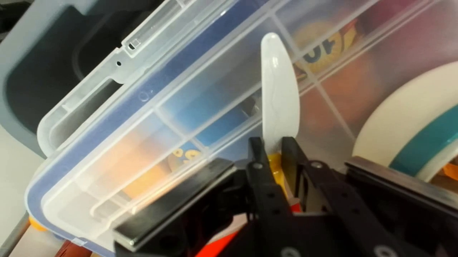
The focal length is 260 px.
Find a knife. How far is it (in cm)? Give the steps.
Position in the image: (279, 96)
Endpoints: (262, 115), (299, 114)
Span in pixels = √((299 − 262)² + (115 − 114)²) = 37 px
Actual span ≈ 2.3 cm
Distance = focal length × actual span ÷ span in pixels = 260 × 2.3 ÷ 37 = 16.2 cm
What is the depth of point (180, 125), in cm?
16.9
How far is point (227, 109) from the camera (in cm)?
16.5
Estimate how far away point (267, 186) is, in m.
0.10
